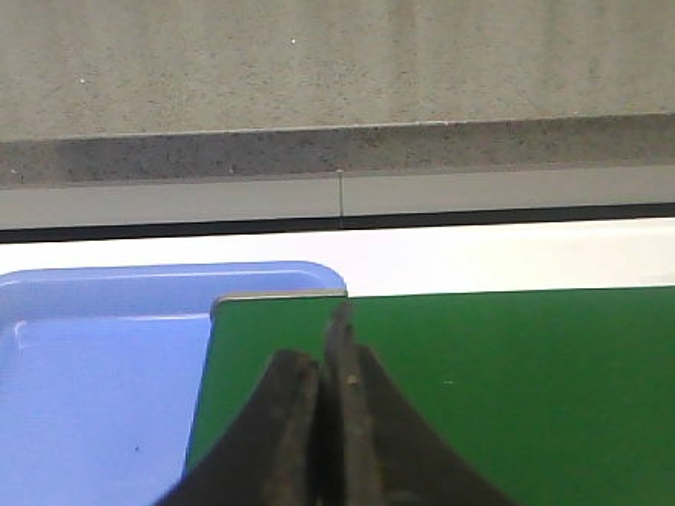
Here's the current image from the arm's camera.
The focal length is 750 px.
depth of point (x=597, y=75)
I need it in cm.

~61.7 centimetres

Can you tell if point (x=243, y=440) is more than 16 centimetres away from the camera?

no

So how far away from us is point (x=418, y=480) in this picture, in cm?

~7.6 centimetres

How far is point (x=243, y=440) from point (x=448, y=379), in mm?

~308 millimetres

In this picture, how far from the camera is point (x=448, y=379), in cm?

~38.1 centimetres

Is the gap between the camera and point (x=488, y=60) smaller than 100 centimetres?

yes

